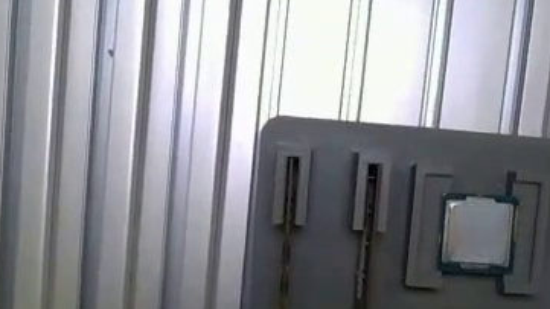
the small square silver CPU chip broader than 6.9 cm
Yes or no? no
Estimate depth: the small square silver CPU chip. 27.8 cm
